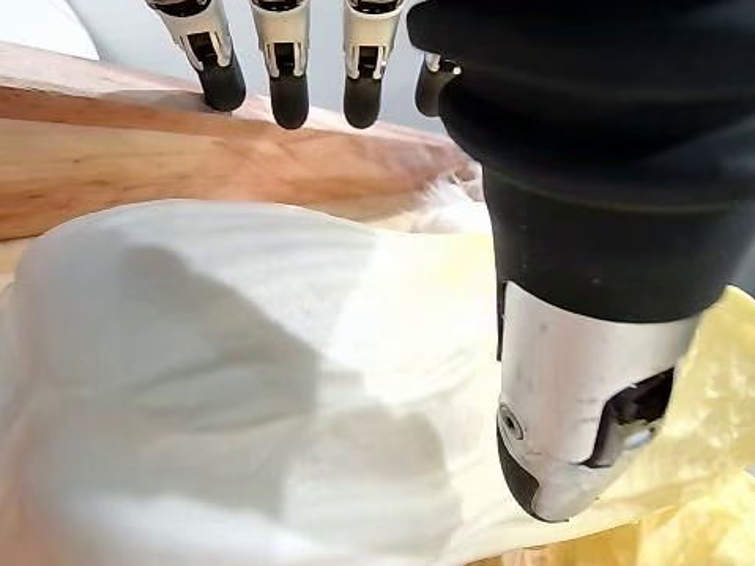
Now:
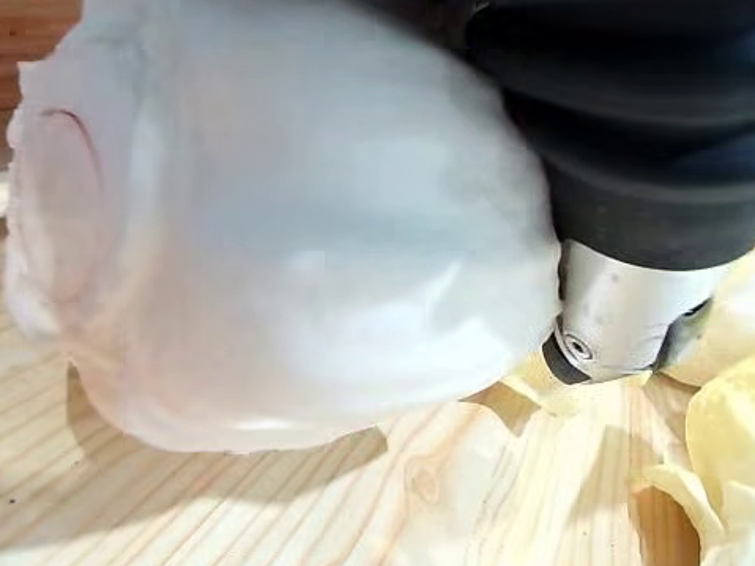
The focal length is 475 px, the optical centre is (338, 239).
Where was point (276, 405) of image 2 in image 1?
out of view
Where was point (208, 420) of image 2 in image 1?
out of view
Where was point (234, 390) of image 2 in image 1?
out of view
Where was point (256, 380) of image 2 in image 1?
out of view
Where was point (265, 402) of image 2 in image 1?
out of view
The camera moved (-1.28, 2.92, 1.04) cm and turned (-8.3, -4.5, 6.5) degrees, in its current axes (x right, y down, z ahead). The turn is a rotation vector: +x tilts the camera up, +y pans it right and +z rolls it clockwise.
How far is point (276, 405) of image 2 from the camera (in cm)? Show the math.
In image 1: out of view, so can't triangulate
Depth: about 6.6 cm
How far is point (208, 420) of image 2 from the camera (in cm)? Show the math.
In image 1: out of view, so can't triangulate
Depth: about 7.0 cm
